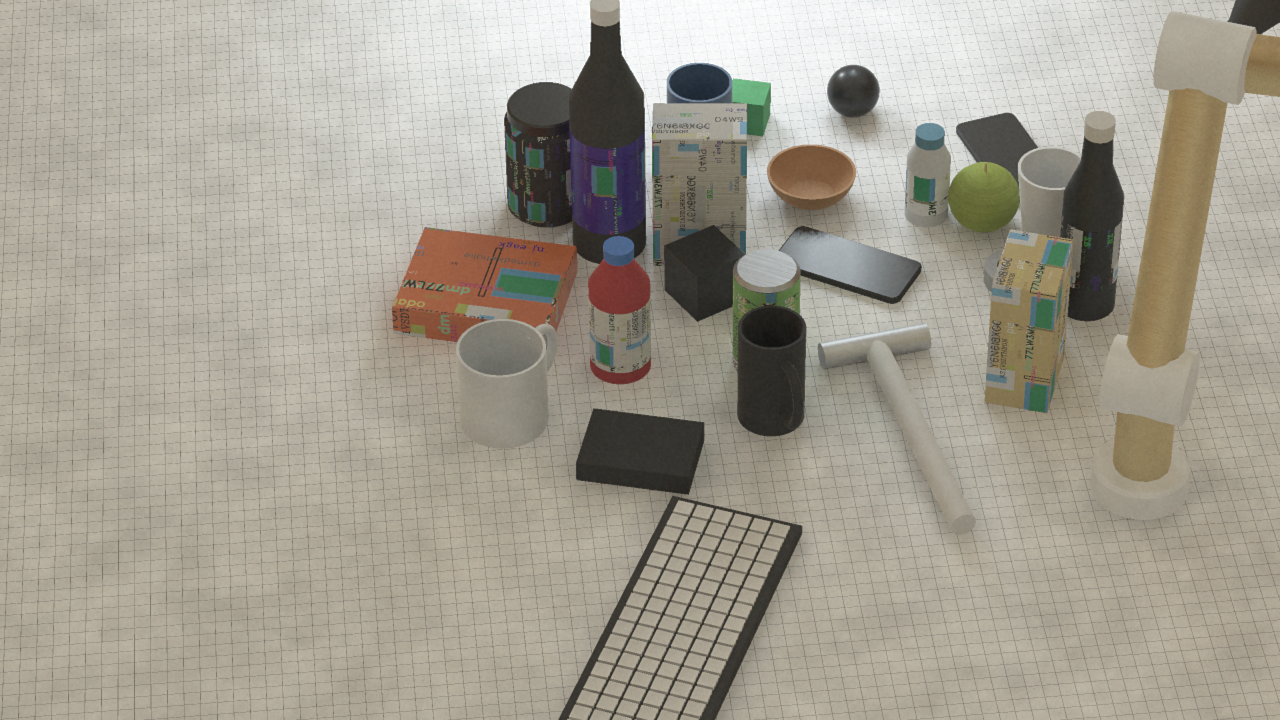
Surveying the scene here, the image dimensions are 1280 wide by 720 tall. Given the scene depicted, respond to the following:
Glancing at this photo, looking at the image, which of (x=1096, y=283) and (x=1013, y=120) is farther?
(x=1013, y=120)

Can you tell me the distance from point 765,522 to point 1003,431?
10.92 inches

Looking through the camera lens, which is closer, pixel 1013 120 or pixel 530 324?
pixel 530 324

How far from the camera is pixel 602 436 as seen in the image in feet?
12.335

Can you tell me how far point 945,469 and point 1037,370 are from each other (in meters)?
0.148

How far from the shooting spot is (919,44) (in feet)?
14.044

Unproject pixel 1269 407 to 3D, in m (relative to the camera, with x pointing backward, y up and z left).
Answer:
(-3.818, -0.047, -0.617)

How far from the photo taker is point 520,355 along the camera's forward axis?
381.2 centimetres

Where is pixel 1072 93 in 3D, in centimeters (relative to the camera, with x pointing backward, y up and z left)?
(-421.0, 28.8, -46.7)

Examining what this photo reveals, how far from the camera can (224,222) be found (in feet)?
13.305

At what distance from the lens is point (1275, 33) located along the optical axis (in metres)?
4.290

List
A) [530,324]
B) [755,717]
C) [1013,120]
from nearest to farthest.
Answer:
[755,717], [530,324], [1013,120]

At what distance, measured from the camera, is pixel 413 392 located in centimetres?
384.8

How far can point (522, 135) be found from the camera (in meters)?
3.971

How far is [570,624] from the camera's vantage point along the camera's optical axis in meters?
3.599

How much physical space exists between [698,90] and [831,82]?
157 millimetres

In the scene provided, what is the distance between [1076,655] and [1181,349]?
30.2cm
